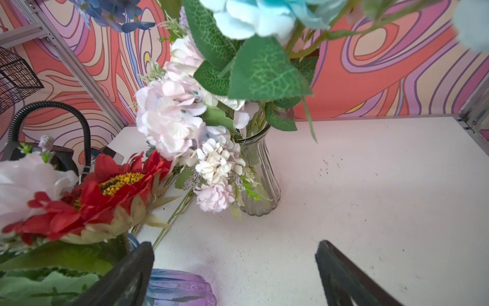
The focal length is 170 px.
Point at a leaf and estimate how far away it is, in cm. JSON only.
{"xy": [216, 84], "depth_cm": 13.4}
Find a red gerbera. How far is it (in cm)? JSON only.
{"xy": [109, 189], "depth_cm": 12.2}
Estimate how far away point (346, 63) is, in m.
0.44
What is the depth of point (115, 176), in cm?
14.5
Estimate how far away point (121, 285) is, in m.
0.07
